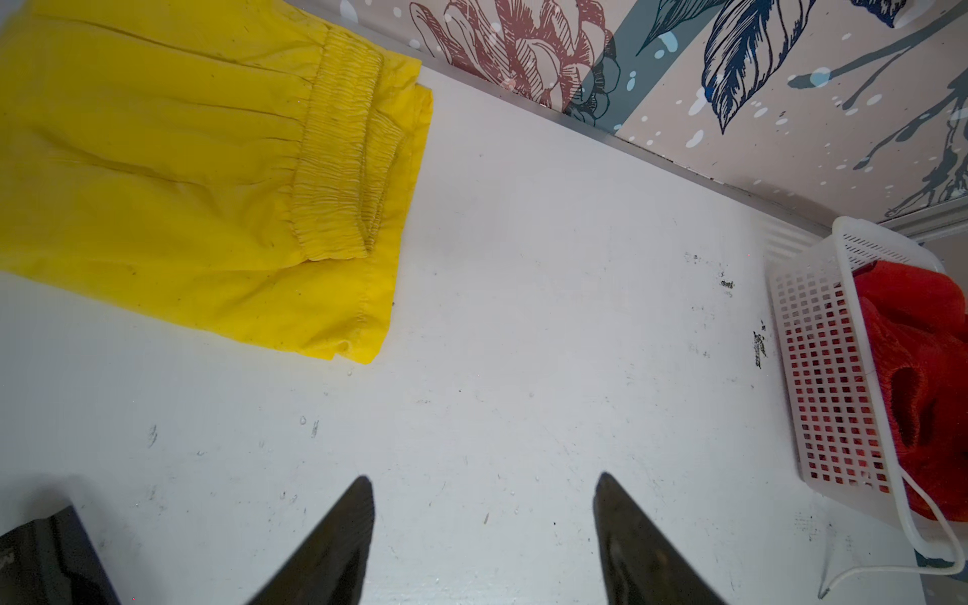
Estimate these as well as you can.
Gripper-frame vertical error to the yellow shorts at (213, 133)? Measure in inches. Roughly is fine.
3 in up
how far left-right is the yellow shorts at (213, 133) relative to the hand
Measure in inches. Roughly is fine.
8 in to the left
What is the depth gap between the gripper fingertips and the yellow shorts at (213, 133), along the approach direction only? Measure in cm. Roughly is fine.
22 cm
